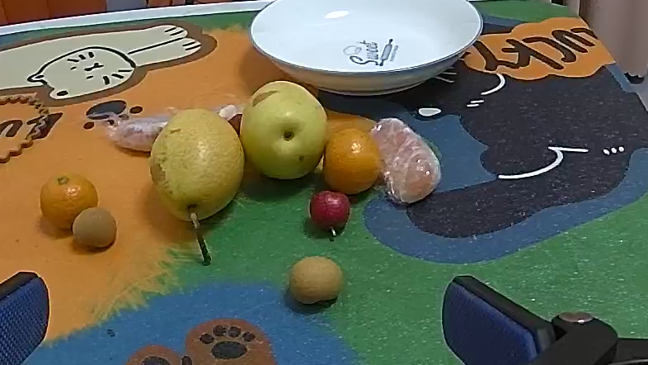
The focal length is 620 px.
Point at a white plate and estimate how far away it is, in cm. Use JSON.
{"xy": [366, 36], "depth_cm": 56.8}
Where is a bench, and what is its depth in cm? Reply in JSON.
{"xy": [539, 272], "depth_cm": 31.0}
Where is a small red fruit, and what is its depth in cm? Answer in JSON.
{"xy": [331, 210], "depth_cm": 35.7}
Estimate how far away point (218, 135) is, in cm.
38.1
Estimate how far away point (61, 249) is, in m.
0.388
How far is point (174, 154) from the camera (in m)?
0.372
